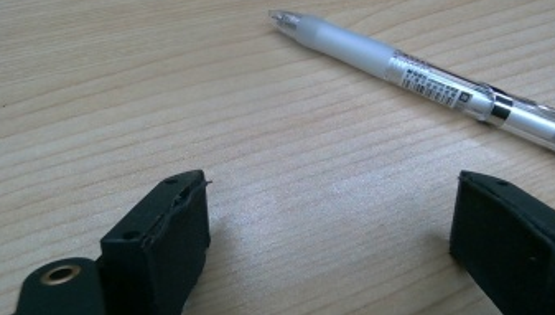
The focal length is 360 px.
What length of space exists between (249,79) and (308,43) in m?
0.028

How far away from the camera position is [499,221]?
0.072 meters

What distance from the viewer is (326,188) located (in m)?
0.113

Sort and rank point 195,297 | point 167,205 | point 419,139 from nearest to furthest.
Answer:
point 167,205
point 195,297
point 419,139

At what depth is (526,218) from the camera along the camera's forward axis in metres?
0.066

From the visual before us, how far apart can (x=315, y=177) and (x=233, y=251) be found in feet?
0.114

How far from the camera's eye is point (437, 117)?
12.6 cm

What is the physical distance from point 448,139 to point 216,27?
104 millimetres

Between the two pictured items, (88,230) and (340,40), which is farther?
(340,40)

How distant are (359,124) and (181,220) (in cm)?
7.4

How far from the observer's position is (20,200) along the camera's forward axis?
0.115 meters

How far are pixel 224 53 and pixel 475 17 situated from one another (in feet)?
0.358

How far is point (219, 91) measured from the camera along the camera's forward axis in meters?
0.136

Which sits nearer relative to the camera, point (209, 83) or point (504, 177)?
point (504, 177)

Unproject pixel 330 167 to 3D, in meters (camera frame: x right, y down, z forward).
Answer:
(0.017, 0.003, 0.117)

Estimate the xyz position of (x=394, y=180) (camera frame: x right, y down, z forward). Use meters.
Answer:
(0.038, 0.007, 0.113)

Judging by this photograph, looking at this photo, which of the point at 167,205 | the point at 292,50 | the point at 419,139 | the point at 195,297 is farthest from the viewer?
the point at 292,50

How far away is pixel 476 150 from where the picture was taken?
118 millimetres

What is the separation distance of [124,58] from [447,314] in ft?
0.476

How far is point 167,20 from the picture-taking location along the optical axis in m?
0.158

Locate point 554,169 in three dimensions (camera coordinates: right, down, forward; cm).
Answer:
(9.2, 0.4, 11.3)

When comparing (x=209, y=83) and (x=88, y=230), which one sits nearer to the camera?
(x=88, y=230)

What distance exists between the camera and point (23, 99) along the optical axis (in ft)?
0.451
